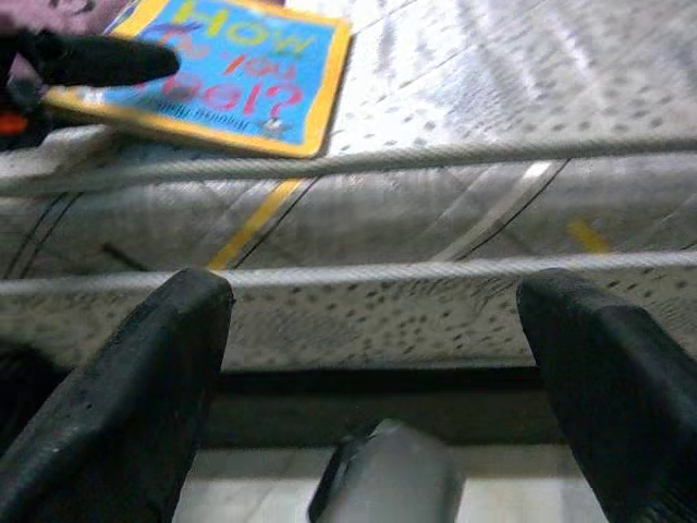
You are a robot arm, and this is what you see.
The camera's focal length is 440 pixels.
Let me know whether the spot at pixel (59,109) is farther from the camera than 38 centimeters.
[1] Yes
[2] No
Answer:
2
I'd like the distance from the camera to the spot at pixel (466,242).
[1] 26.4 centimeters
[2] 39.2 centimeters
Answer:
1
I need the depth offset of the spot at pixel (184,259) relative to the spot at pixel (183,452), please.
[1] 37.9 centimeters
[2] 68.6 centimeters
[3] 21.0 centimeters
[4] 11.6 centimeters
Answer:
3
